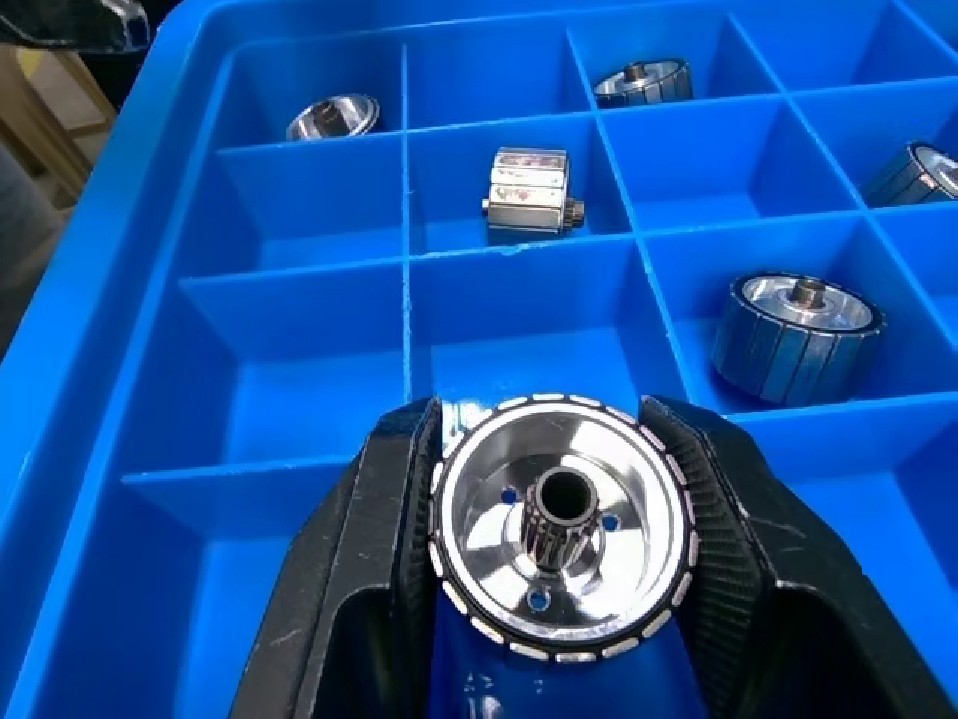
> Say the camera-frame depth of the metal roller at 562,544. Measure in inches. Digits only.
2.9
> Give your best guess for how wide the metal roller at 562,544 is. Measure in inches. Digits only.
1.4
